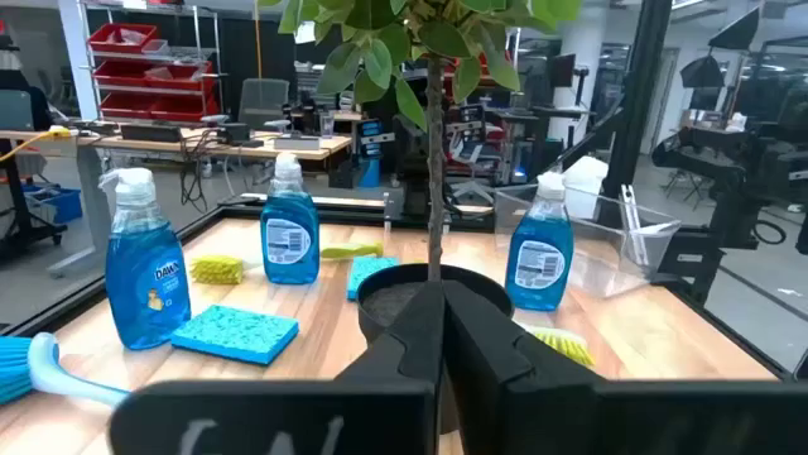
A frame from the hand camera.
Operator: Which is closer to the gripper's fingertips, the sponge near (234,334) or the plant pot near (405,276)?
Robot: the plant pot
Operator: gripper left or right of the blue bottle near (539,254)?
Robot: left
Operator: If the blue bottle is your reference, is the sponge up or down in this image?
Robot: down
